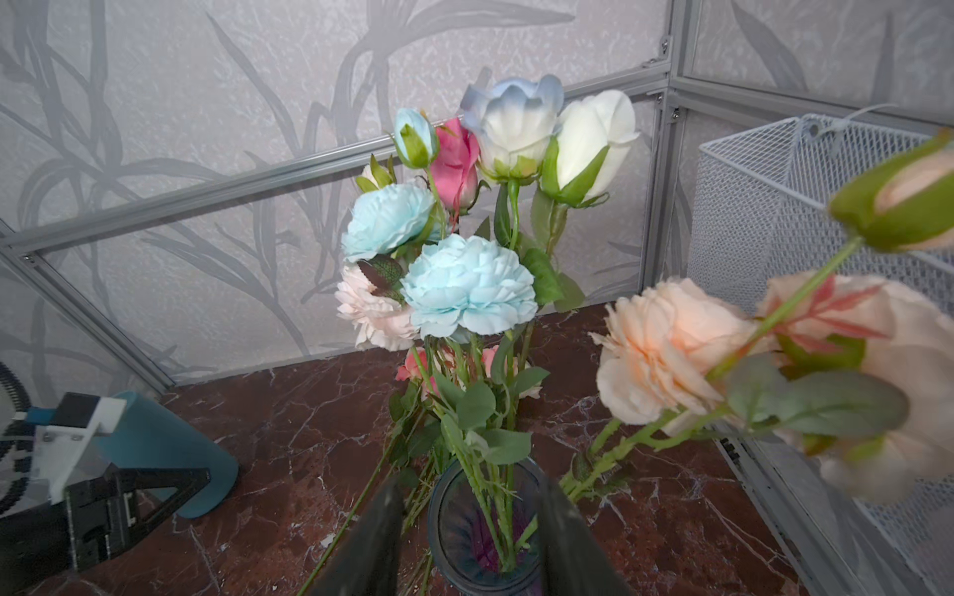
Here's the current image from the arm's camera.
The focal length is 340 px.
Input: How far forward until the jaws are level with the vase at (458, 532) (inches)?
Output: 4.2in
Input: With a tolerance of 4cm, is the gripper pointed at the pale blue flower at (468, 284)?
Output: yes
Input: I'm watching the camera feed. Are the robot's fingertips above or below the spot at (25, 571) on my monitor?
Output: above
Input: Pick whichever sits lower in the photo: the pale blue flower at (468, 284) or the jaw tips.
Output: the jaw tips
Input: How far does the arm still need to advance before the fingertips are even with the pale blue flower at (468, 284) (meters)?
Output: 0.101m
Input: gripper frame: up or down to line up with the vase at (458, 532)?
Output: down
